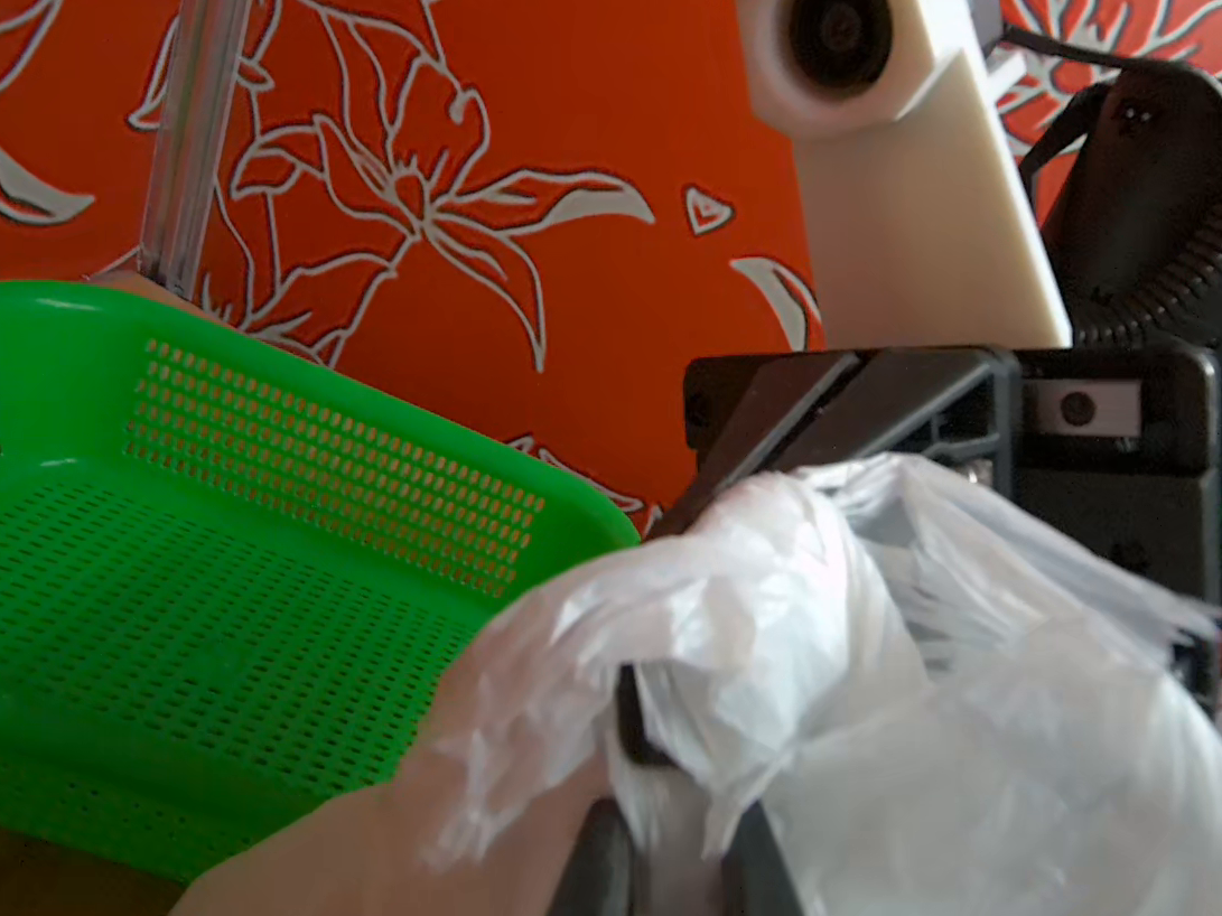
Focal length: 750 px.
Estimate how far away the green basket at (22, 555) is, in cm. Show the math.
Actual span ≈ 25.9 cm
Opposite edges: (9, 826), (164, 304)
Span in pixels = √((164 - 9)² + (826 - 304)²) = 545 px
Distance = focal length · actual span / span in pixels = 750 · 25.9 / 545 = 35.6 cm
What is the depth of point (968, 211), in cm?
14.4
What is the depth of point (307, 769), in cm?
35.0
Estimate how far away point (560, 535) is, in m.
0.471
